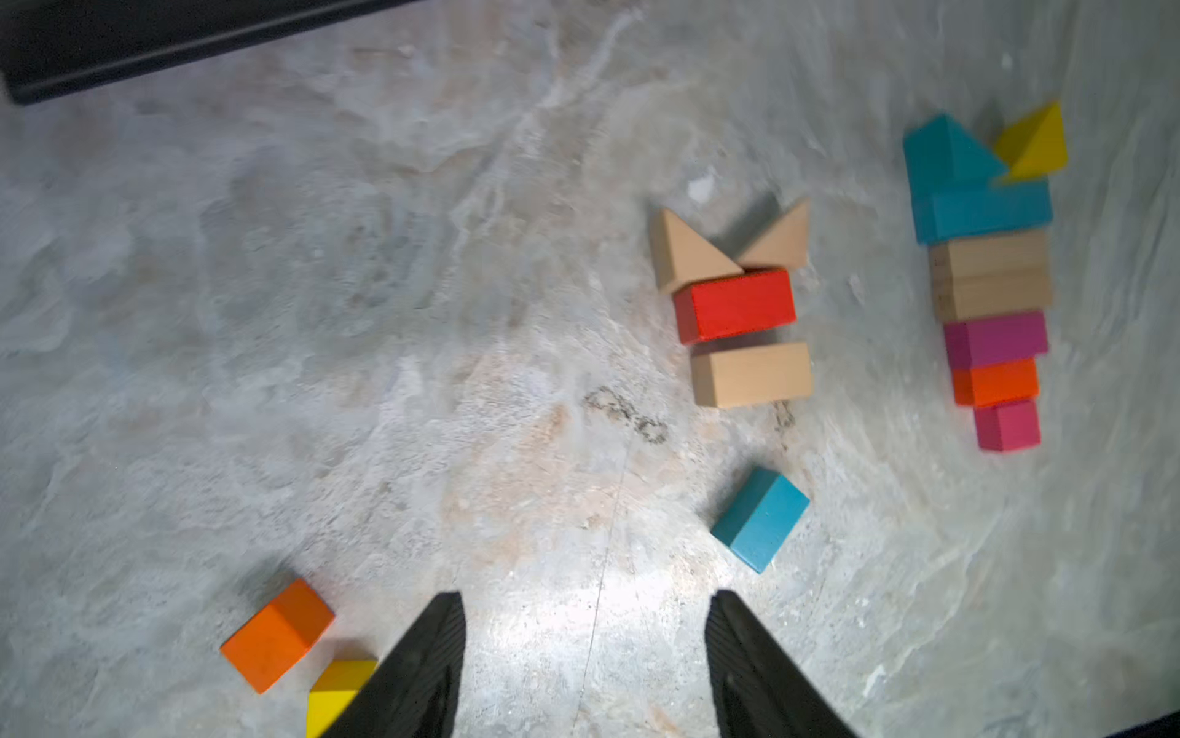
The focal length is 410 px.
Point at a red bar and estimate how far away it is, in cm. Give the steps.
Location: (735, 305)
Edges: (677, 317), (792, 295)
Apparent size = sqrt((792 - 677)^2 + (317 - 295)^2) = 117 px
Real size: about 6.5 cm
Distance = focal length * real size / apparent size = 410 * 6.5 / 117 = 22.8 cm
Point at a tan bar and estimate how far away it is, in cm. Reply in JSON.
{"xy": [754, 373], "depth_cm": 23.0}
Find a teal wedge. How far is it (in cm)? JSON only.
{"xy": [944, 152], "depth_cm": 25.3}
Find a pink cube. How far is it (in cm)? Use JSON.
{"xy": [1009, 425], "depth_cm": 26.6}
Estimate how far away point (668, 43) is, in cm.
25.8
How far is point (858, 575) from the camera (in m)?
0.266
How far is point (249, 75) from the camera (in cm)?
22.7
